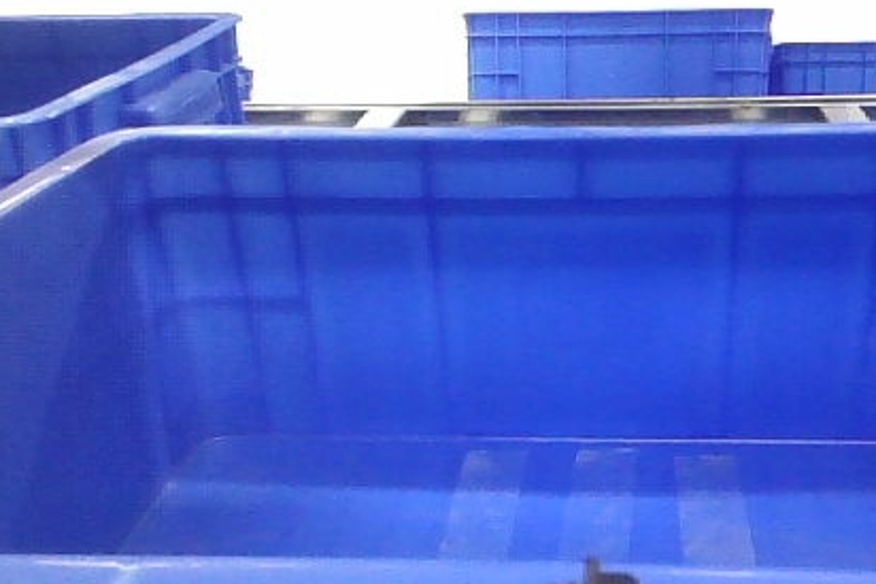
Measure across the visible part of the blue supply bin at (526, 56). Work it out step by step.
Actual span: about 41.2 cm
Opposite edges: (471, 56), (771, 52)
Apparent span = sqrt((771 - 471)^2 + (56 - 52)^2) = 300 px
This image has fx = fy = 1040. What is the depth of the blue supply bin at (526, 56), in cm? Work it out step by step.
Distance from the camera = focal length * actual span / apparent span = 1040 * 41.2 / 300 = 142.8 cm
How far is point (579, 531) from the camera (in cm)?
46.9
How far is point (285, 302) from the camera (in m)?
0.501
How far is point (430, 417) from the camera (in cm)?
52.6
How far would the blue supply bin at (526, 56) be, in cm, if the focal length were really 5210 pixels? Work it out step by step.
Distance from the camera = focal length * actual span / apparent span = 5210 * 41.2 / 300 = 715.5 cm
